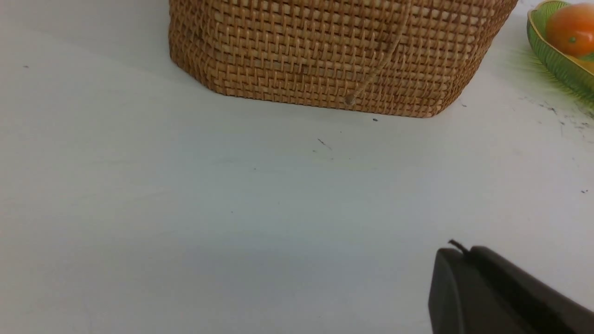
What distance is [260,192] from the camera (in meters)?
0.267

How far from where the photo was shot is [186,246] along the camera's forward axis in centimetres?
22.6

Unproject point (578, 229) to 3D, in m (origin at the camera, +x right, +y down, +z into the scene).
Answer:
(0.215, 0.045, 0.324)

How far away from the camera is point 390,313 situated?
0.229 meters

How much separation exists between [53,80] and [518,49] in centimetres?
56.0

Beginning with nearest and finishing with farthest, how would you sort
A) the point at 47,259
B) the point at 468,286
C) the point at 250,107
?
the point at 468,286, the point at 47,259, the point at 250,107

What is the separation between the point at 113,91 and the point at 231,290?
177mm

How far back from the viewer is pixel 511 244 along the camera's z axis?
11.55 inches

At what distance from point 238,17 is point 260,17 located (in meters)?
0.015

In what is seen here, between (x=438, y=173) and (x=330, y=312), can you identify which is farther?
(x=438, y=173)

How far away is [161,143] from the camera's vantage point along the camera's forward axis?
276mm

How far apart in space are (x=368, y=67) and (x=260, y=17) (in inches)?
3.47

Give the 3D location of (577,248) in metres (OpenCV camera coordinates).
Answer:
(0.202, 0.056, 0.307)

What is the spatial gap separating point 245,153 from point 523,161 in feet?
0.830

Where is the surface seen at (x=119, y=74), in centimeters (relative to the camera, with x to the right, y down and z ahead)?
(-13.6, -7.3, 31.7)

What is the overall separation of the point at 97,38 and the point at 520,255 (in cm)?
36.1

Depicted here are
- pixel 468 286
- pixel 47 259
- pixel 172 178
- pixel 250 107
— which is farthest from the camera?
pixel 250 107

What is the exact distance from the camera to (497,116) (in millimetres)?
425

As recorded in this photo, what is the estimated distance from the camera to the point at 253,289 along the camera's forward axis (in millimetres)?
218

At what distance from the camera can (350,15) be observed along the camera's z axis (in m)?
0.282

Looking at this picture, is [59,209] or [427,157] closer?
[59,209]

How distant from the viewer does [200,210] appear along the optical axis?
0.245 meters
